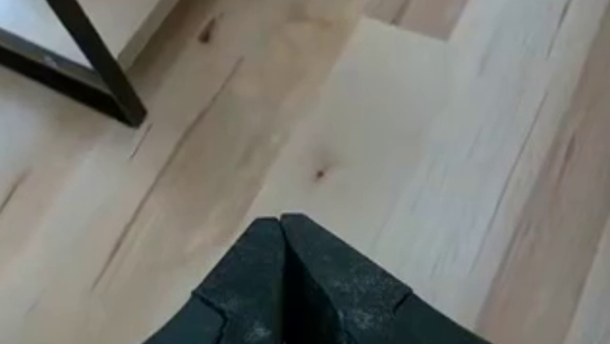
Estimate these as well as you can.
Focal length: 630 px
Pixel column 49, row 155 appears at a camera distance of 302 millimeters.
From where the picture was taken, pixel column 95, row 300 is about 268 millimeters away.
The depth of pixel column 522, row 120 is 290 millimeters.
